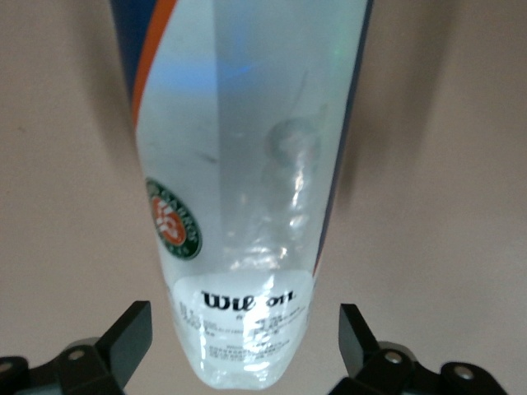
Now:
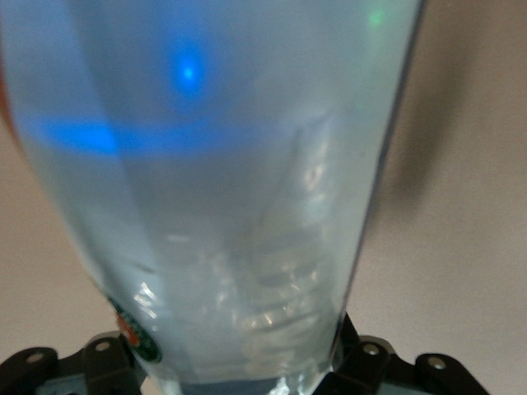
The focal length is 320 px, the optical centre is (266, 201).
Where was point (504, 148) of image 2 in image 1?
[444, 143]
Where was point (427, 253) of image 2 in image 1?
[388, 229]
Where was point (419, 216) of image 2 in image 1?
[382, 195]
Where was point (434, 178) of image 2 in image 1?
[394, 163]
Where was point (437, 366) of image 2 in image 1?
on the gripper
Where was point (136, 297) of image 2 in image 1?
moved
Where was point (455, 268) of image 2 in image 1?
[410, 245]
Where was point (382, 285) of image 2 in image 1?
[352, 257]
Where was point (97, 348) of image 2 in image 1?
on the gripper
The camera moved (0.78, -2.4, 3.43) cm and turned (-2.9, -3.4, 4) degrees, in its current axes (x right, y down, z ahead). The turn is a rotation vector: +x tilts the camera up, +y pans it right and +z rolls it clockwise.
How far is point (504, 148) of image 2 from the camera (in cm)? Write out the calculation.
Same point in image 1: (444, 143)
Lens distortion: small
With the camera's turn undone = (444, 143) rotated by (2.9, 3.4, -4) degrees = (467, 110)
Parallax in y = 110 - 148 = -38 px
Pixels from centre = 110 - 201 = -91 px
Depth = (focal length * move down - pixels from centre * move ahead) / parallax = (320 * (-2.4) - (-91) * 3.43) / (-38) = (-768 - (-312.13)) / (-38) = -455.87 / (-38) = 12.0 cm
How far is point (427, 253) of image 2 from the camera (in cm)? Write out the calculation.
Same point in image 1: (388, 229)
Lens distortion: small
With the camera's turn undone = (388, 229) rotated by (2.9, 3.4, -4) degrees = (411, 204)
Parallax in y = 204 - 253 = -49 px
Pixels from centre = 204 - 201 = 3 px
Depth = (focal length * move down - pixels from centre * move ahead) / parallax = (320 * (-2.4) - 3 * 3.43) / (-49) = (-768 - 10.29) / (-49) = -778.29 / (-49) = 15.9 cm
